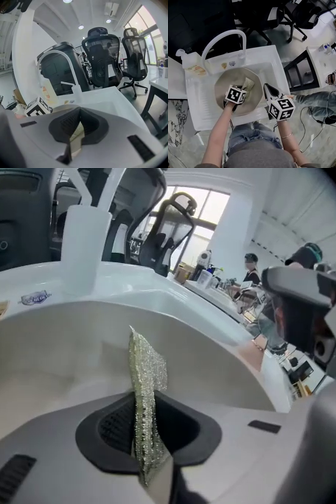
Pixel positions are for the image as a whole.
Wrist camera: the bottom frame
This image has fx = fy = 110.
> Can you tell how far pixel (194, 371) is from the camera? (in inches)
6.1 in.
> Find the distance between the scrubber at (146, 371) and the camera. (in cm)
9.7 cm.
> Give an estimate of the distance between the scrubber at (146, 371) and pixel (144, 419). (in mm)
42 mm.
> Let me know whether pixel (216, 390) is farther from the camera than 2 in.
Yes.
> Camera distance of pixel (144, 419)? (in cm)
7.8 cm.
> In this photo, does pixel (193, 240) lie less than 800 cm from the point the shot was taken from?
Yes.
